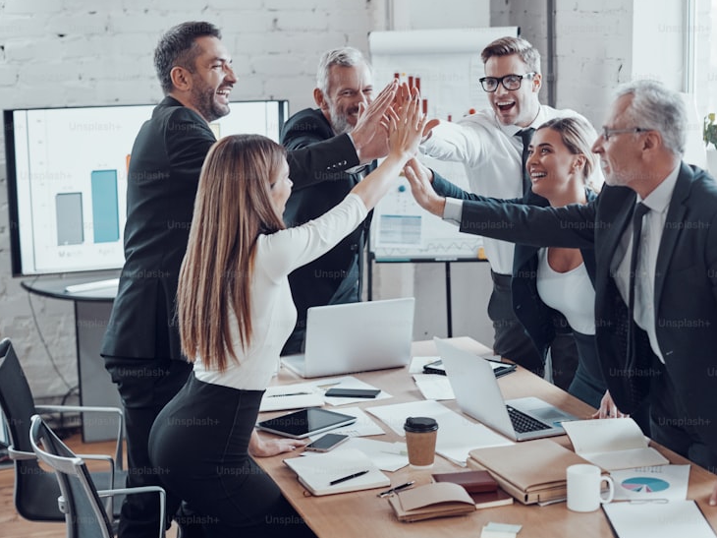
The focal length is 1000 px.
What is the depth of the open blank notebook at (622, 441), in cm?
237.7
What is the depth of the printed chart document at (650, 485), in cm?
216.0
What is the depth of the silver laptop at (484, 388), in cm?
257.7
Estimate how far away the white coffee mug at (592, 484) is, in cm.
203.9
